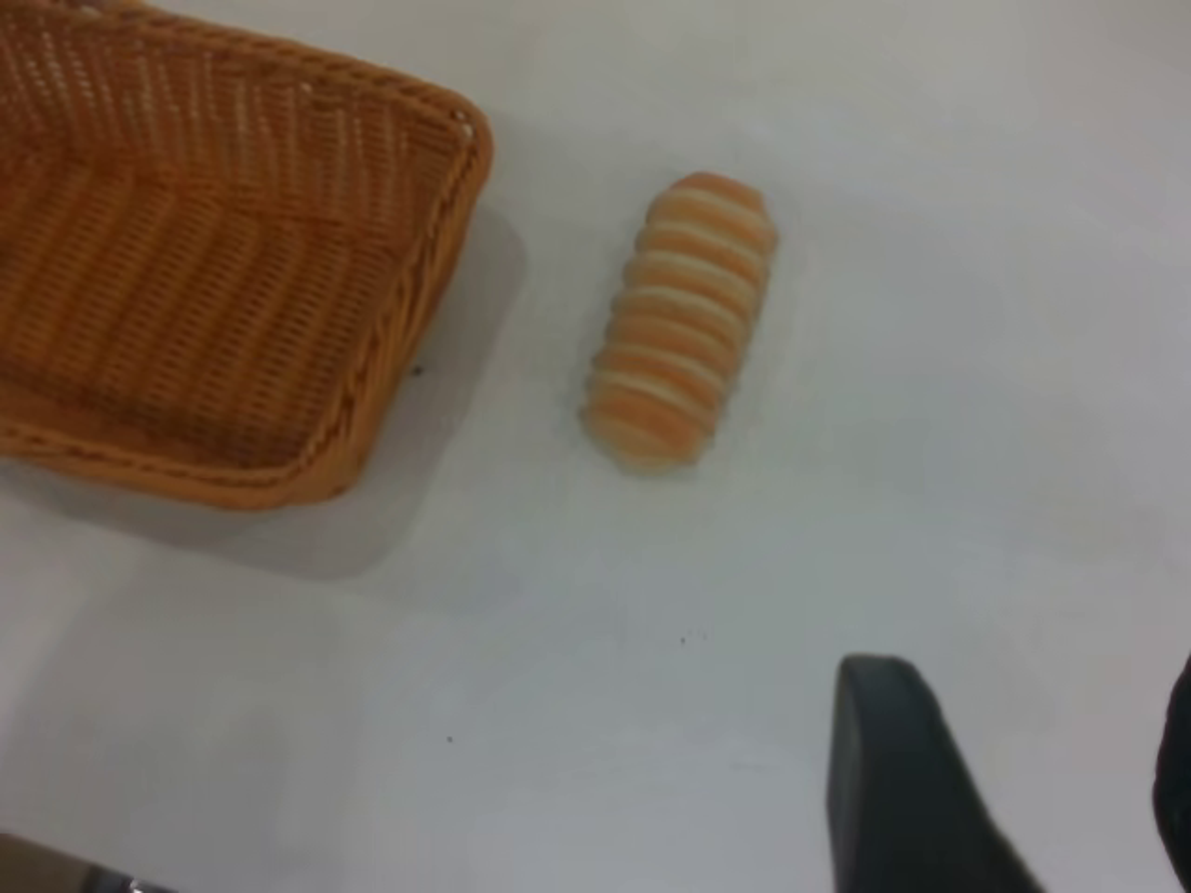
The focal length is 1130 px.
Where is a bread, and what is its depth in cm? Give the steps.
Pixel: (680, 320)
Opposite edges: (613, 301), (749, 347)
Span in the image = sqrt((749 - 613)**2 + (347 - 301)**2) = 144 px
Actual span ~ 6.5 cm
Distance = focal length * actual span / span in the image = 1130 * 6.5 / 144 = 51.0 cm
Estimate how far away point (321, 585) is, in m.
0.499
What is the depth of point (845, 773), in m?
0.115
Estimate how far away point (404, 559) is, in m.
0.502
